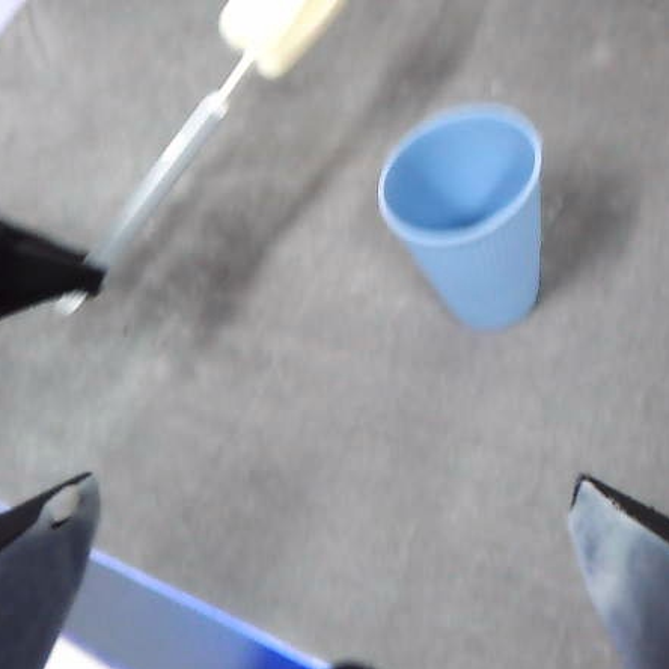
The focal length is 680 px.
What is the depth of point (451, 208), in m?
0.404
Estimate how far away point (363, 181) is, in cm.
51.1
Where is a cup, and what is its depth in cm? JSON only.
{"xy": [458, 192], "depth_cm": 39.7}
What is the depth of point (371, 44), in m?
0.580
